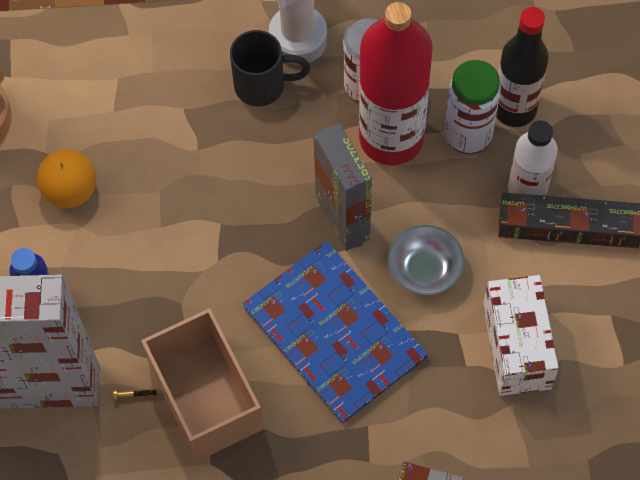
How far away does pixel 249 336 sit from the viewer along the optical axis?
2.080 m

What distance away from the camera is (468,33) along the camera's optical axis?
2.257m

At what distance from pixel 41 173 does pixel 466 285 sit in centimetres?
56.9

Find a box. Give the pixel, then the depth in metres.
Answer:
[342, 186], 1.966 metres

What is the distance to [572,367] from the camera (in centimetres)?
205.7

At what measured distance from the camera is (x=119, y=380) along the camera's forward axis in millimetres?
2059

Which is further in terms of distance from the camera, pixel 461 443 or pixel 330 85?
pixel 330 85

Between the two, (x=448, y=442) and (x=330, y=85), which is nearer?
(x=448, y=442)

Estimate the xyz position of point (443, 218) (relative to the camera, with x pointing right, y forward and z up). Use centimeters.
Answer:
(16.2, 214.3, 2.8)

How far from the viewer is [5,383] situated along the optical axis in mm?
1959

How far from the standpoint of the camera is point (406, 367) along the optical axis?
6.714 ft

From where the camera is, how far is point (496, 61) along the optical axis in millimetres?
2239

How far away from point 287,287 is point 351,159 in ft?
0.699

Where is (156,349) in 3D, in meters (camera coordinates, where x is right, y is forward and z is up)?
(-0.203, 2.025, -0.136)

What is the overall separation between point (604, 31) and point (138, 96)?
2.130 ft

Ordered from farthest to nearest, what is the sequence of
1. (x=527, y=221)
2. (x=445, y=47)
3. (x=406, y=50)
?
(x=445, y=47) → (x=527, y=221) → (x=406, y=50)

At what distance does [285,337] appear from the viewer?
206.5cm

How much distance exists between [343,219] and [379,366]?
0.190 meters
